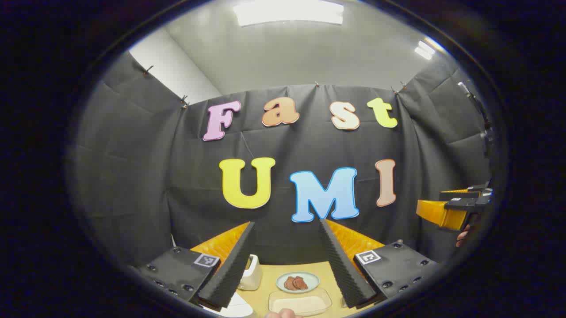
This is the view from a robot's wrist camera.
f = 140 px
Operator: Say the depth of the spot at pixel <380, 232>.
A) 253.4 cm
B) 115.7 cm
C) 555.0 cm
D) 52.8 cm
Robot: D)
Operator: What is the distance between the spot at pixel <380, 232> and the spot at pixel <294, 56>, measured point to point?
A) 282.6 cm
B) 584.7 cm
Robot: A)
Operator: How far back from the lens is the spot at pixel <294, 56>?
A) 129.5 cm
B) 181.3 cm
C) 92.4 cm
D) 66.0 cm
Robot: B)
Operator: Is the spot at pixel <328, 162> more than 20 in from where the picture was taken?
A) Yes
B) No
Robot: A)
